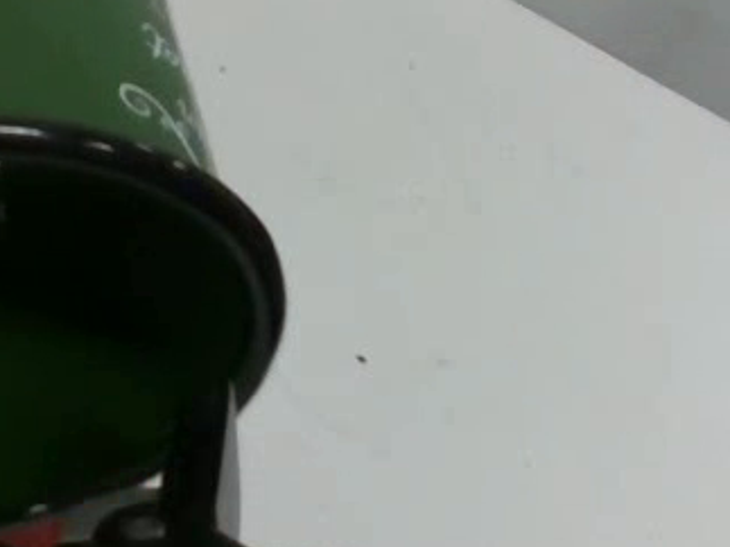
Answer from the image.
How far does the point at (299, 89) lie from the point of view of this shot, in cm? approx. 54.9 cm
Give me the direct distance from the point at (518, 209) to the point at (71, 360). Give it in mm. approx. 337 mm
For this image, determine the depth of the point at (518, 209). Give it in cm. approx. 54.3 cm
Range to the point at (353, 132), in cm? approx. 54.4 cm
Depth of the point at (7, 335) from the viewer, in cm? approx. 22.8 cm
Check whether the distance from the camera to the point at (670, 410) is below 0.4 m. no
